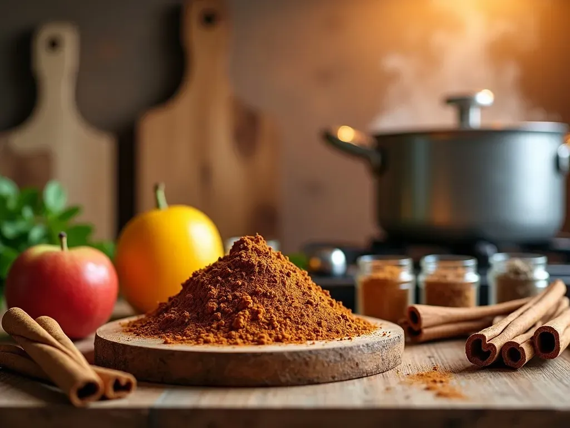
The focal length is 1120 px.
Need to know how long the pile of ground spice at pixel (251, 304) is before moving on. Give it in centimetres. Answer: 15.7
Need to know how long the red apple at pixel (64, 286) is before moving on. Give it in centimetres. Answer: 7.8
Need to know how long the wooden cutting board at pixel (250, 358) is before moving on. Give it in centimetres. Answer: 18.0
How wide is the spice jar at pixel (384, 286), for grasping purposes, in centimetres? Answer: 4.8
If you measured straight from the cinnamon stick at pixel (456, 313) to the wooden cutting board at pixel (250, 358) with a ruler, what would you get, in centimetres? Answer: 19.8
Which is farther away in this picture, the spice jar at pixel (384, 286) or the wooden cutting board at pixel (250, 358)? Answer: spice jar
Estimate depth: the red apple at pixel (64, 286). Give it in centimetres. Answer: 78.4
